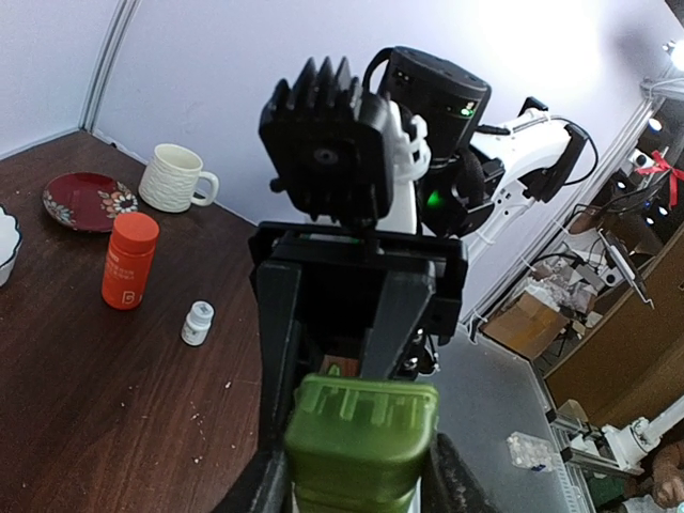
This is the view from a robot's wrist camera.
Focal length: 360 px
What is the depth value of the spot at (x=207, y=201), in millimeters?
602 millimeters
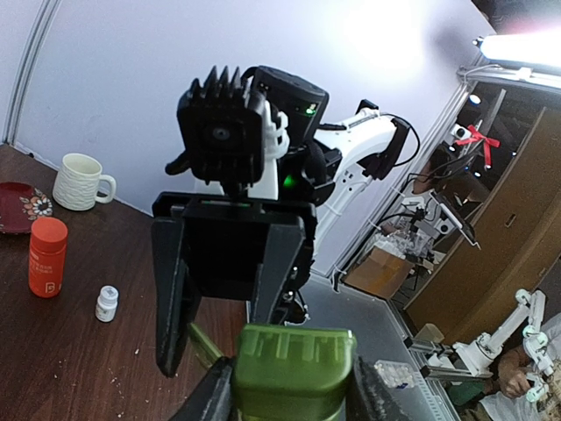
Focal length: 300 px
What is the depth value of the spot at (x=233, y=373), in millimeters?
80 millimeters
